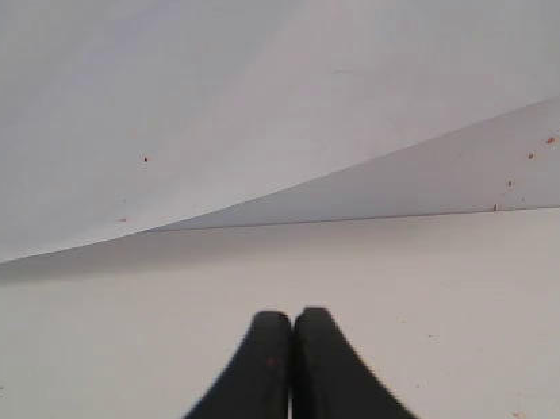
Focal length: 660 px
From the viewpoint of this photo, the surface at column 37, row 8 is 0.56 m away.
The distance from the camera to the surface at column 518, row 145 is 0.67 m.
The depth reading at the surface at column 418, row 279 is 0.60 m.
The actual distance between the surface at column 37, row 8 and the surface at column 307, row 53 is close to 0.23 m.
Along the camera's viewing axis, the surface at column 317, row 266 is 0.63 m out.
